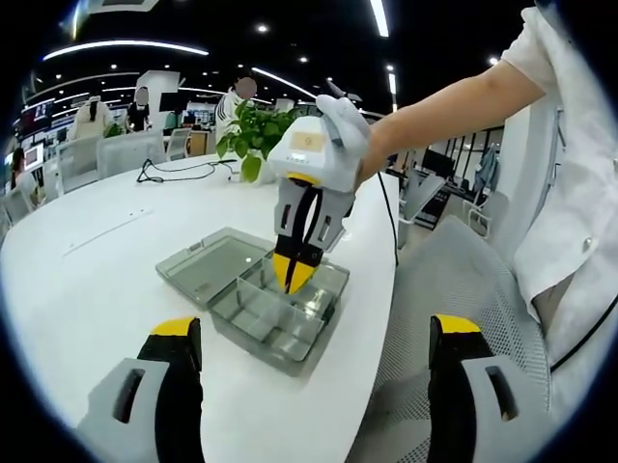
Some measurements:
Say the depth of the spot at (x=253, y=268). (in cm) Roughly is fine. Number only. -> 26
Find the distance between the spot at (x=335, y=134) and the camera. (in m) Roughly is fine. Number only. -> 0.14
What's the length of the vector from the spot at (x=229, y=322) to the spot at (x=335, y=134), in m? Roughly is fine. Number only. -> 0.19
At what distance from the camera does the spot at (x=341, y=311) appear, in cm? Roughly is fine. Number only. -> 27
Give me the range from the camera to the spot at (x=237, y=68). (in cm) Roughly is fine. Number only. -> 358
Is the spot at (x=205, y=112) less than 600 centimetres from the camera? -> yes
